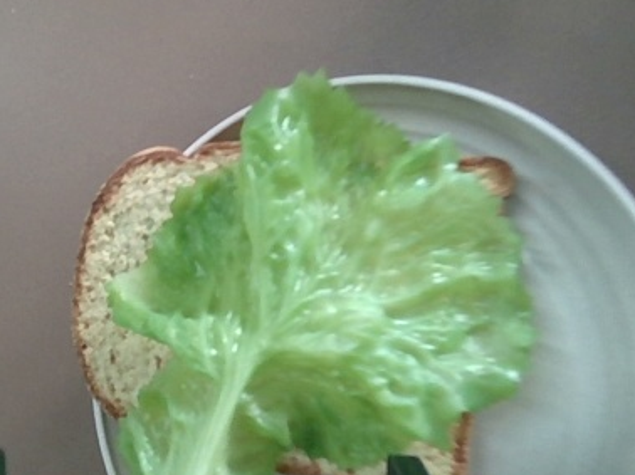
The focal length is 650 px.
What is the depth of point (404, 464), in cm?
14.0
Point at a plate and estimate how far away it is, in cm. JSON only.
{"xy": [610, 400], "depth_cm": 19.6}
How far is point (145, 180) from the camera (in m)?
0.23
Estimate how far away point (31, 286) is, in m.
0.30
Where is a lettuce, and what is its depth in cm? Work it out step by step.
Pixel: (358, 282)
Opposite edges: (171, 205), (350, 469)
Size in the image = √((350 − 171)² + (469 − 205)²) = 319 px
Actual size ≈ 10.4 cm
Depth = focal length × actual size / size in the image = 650 × 10.4 / 319 = 21.2 cm
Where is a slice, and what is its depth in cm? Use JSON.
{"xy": [111, 230], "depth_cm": 22.8}
